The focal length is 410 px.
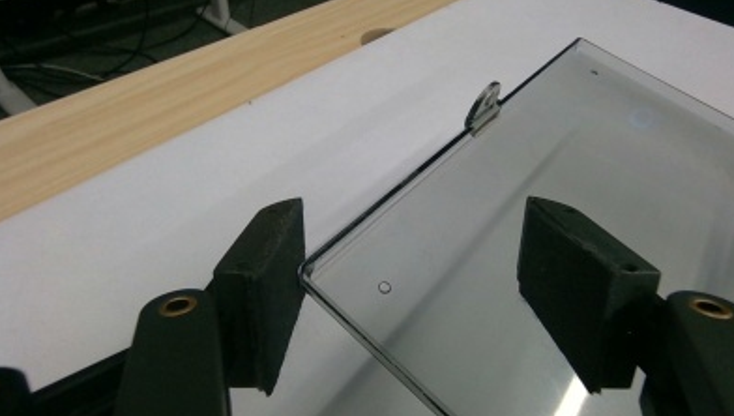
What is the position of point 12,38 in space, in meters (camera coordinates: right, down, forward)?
(-1.221, -0.584, 1.421)

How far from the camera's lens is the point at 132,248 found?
0.524 feet

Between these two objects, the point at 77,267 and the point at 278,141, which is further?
the point at 278,141

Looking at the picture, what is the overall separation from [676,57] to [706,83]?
38 millimetres

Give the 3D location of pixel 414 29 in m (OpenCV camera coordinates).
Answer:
(0.036, -0.135, 0.303)

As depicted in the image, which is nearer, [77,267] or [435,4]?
[77,267]

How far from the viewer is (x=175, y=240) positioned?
0.16 meters

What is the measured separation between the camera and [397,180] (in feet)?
0.65

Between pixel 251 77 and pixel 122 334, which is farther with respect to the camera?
pixel 251 77

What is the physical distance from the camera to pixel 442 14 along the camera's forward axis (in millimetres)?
324

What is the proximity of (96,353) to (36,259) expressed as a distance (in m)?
0.05

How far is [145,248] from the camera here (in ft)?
0.53

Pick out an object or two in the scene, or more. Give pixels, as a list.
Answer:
- lid (478, 214)

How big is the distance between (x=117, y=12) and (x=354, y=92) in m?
1.81

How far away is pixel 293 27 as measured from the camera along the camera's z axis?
32.9 cm

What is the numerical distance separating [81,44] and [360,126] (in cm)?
167.0

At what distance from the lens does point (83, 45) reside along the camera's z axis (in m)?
1.44

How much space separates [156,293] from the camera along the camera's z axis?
149 millimetres
